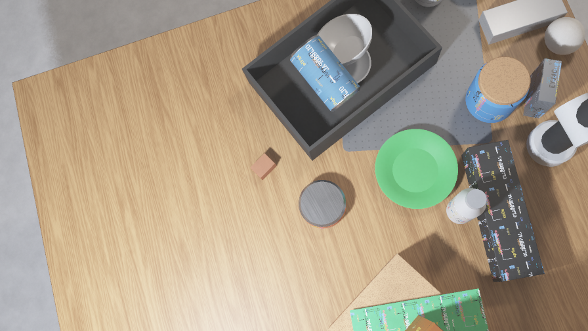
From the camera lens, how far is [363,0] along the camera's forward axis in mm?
1118

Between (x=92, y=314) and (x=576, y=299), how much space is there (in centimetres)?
85.8

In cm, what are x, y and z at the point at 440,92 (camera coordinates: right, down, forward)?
(27.3, -13.6, 106.6)

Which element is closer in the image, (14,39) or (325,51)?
(325,51)

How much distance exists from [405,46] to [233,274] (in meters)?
0.54

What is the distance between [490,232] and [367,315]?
25.0cm

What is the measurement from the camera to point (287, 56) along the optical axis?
1.11 metres

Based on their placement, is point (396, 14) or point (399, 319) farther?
point (396, 14)

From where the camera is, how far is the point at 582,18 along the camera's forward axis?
68.62 inches

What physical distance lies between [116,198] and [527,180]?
76.2cm

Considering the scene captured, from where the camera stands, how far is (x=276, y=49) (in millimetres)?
1052

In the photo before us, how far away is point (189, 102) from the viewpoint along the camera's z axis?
111.6 centimetres

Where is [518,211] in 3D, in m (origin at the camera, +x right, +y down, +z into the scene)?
(0.373, 0.077, 0.947)

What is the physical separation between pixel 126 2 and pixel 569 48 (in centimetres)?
143.4

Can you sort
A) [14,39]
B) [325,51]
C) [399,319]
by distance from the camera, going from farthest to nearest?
1. [14,39]
2. [325,51]
3. [399,319]

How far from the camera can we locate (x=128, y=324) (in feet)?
3.41

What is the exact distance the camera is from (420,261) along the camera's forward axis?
3.306 feet

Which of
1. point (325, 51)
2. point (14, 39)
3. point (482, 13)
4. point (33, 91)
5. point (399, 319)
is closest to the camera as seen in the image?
point (399, 319)

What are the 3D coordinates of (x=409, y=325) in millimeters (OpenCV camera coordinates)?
(180, 249, 888)

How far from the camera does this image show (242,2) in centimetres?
187.6

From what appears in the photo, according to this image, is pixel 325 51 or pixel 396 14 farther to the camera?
pixel 396 14

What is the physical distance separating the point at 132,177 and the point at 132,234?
110 mm

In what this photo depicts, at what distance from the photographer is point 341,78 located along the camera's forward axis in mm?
965
